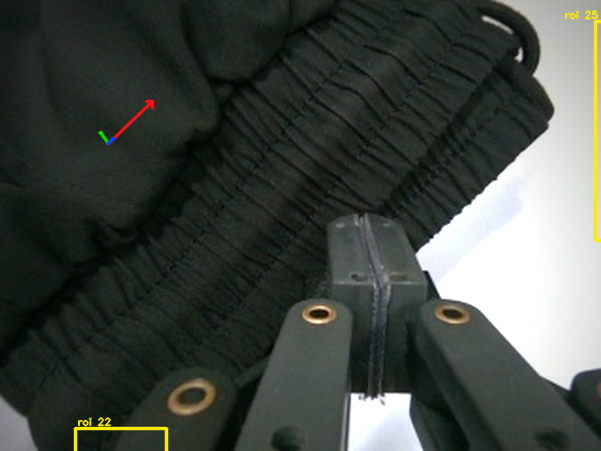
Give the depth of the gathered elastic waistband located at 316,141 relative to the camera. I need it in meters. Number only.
0.12
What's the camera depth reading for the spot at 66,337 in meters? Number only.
0.12
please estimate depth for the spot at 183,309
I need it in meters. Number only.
0.12
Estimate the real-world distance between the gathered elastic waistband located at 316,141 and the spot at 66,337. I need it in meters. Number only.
0.09
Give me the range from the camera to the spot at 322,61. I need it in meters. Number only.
0.12
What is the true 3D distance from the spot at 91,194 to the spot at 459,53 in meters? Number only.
0.11
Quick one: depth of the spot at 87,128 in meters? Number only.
0.11
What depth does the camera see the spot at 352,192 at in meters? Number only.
0.12
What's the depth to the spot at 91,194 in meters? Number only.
0.11
